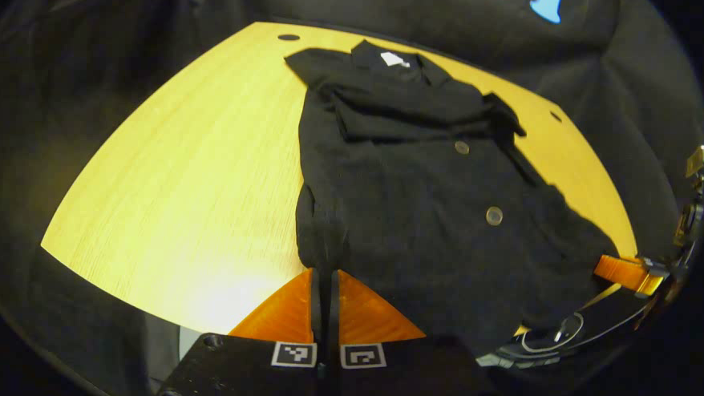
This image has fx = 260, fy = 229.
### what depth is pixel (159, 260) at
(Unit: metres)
0.172 m.

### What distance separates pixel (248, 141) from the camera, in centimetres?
27.3 cm.

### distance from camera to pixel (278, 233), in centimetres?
21.6 cm.

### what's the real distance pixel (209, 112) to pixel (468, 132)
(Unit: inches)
14.7 in.

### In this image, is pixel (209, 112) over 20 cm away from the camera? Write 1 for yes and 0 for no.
1

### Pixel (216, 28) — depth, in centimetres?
63.1 cm.

